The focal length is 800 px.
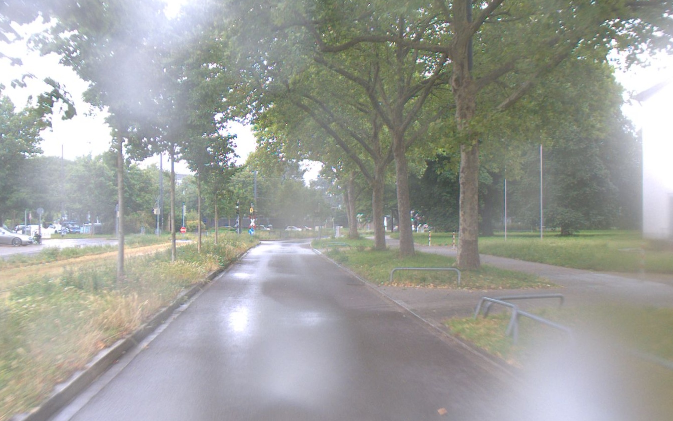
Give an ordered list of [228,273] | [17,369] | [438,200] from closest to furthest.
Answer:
[17,369] < [228,273] < [438,200]

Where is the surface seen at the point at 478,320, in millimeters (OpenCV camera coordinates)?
(2154, 1587, 12348)

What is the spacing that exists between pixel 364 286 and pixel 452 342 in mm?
9841

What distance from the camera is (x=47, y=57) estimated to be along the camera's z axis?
13807 mm

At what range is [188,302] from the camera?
1410 centimetres

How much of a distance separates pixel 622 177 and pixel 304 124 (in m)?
35.2

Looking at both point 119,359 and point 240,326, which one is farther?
point 240,326

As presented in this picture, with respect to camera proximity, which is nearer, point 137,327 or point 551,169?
point 137,327

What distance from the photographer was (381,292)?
751 inches

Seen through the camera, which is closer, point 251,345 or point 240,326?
point 251,345

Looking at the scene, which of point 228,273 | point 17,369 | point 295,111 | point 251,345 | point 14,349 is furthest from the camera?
point 295,111

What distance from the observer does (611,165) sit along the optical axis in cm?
6681

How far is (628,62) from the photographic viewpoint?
26.7 metres

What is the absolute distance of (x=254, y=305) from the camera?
1520 centimetres

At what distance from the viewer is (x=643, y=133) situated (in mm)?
57709

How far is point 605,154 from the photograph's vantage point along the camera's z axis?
65.6 m

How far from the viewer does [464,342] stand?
10690mm

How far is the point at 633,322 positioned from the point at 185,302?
23.8 ft

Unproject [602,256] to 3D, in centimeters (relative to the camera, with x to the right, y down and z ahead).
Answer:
(893, 146, 2767)

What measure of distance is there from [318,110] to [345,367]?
123ft

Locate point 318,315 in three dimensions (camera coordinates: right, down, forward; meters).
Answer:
(-0.31, 1.72, 13.75)

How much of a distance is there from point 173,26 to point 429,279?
942 centimetres

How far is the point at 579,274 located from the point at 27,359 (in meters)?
18.7
